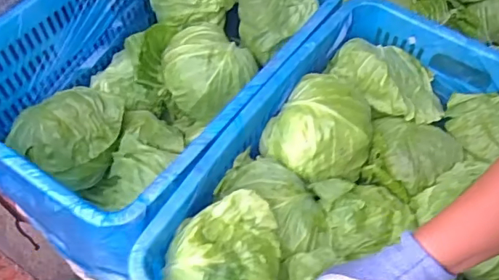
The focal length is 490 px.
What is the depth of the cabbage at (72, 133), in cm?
89.5
